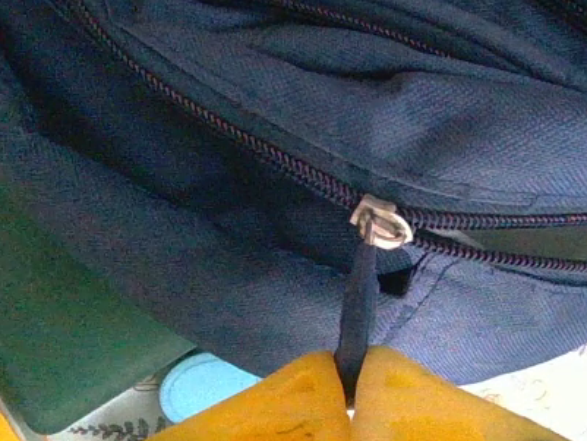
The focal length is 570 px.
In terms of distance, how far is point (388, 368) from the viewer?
0.279 feet

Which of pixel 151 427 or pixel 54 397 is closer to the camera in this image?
pixel 54 397

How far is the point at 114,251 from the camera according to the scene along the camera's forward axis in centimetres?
13.4

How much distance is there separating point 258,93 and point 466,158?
0.141ft

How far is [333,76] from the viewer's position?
0.118 metres

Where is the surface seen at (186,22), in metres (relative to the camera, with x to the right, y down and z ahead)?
(-0.023, -0.043, 0.123)

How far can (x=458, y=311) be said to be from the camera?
13.5cm

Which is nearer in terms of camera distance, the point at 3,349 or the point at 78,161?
the point at 78,161

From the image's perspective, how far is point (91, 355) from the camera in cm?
18.2

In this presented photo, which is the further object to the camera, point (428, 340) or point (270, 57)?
point (428, 340)

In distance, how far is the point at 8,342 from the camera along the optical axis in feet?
0.586

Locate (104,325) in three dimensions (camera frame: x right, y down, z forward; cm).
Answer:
(-5.8, 3.2, 18.5)

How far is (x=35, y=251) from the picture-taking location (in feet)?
0.606

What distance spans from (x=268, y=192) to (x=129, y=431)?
0.117 m

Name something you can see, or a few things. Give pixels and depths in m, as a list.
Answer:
- bag (485, 132): 0.109 m

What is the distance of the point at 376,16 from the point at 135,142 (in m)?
0.062

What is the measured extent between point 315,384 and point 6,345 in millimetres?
130

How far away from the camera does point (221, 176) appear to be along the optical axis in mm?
131
